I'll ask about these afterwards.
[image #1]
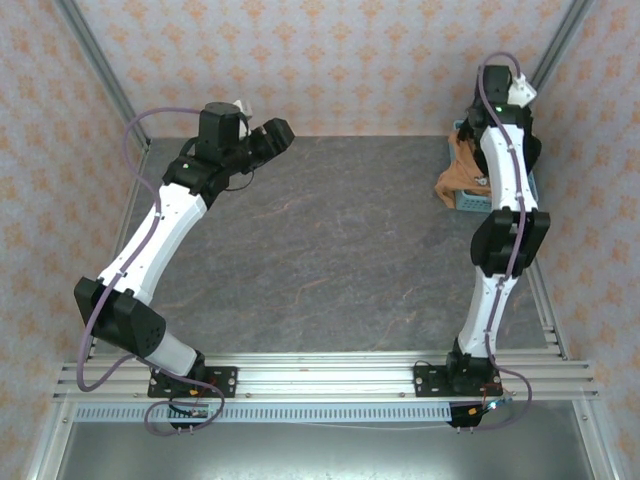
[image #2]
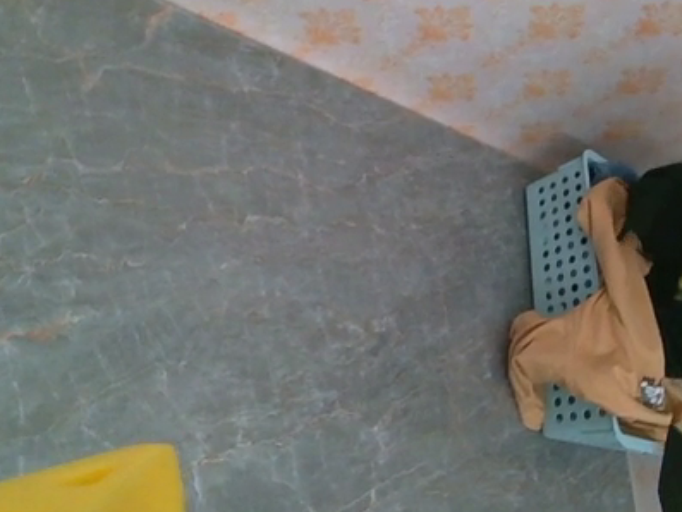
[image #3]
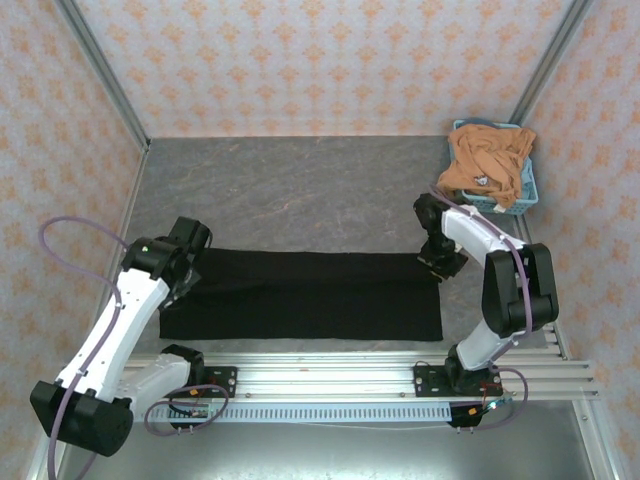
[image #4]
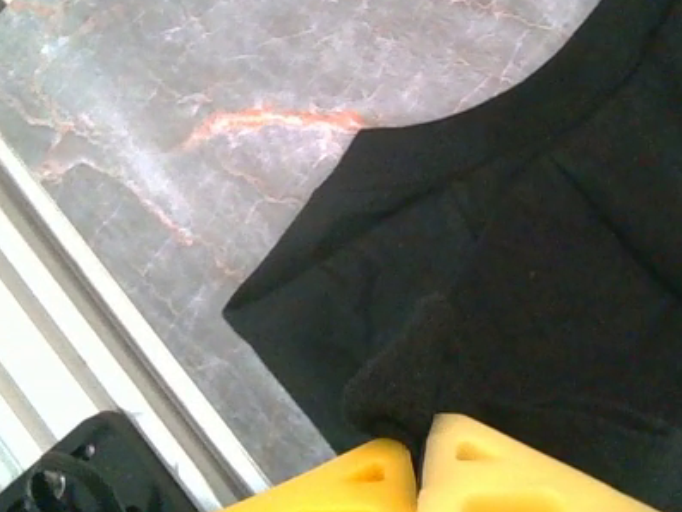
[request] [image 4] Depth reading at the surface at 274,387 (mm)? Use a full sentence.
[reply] The surface at 274,387 appears at a camera distance of 265 mm.
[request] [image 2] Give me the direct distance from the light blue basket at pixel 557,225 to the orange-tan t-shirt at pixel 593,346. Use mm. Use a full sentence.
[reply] The distance from the light blue basket at pixel 557,225 to the orange-tan t-shirt at pixel 593,346 is 144 mm.
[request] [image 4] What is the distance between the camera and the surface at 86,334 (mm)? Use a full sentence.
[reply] The picture puts the surface at 86,334 at a depth of 285 mm.
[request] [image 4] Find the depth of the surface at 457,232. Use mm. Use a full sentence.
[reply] The picture puts the surface at 457,232 at a depth of 242 mm.
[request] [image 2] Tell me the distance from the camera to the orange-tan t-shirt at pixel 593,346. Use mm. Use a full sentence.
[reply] The orange-tan t-shirt at pixel 593,346 lies at roughly 576 mm from the camera.
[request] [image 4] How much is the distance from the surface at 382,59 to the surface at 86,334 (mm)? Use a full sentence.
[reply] From the surface at 382,59 to the surface at 86,334 it is 161 mm.
